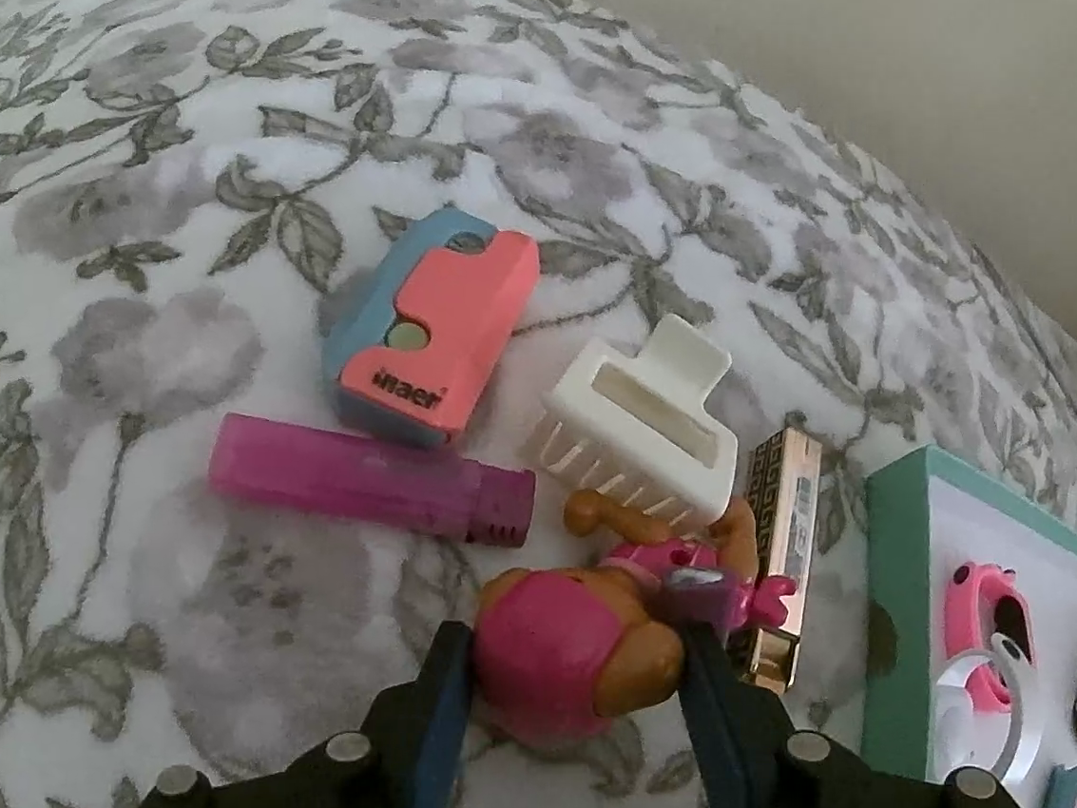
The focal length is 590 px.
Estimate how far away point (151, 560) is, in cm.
11.4
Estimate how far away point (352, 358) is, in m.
0.13
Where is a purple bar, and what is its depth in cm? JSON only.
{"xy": [443, 493], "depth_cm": 13.7}
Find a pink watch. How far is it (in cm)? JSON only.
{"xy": [977, 584], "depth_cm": 19.0}
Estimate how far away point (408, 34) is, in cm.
21.1
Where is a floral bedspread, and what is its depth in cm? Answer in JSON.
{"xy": [184, 249], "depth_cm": 14.1}
